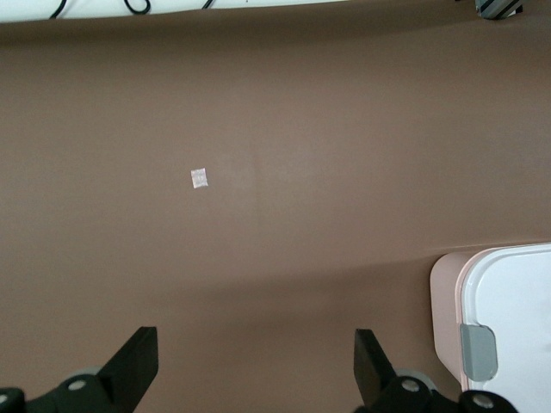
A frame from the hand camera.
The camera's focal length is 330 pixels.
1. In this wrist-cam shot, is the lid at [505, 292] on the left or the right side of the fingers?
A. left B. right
B
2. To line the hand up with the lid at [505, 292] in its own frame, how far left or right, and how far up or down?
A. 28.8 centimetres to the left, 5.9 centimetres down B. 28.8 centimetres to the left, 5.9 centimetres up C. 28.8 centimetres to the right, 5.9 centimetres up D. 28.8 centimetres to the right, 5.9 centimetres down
D
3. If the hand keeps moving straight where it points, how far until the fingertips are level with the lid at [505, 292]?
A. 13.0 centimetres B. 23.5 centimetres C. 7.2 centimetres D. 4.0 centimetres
B
